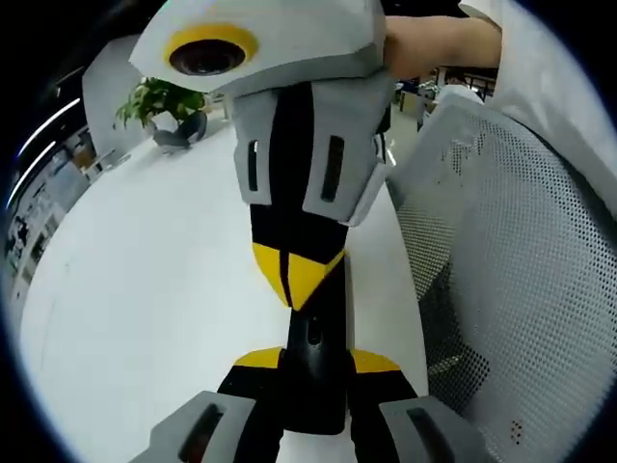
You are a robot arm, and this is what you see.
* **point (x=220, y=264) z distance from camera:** 17.6 cm.
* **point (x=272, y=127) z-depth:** 8.6 cm.
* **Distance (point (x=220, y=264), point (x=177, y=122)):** 55.6 cm.
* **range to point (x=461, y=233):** 16.6 cm.
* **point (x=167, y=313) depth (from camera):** 14.0 cm.
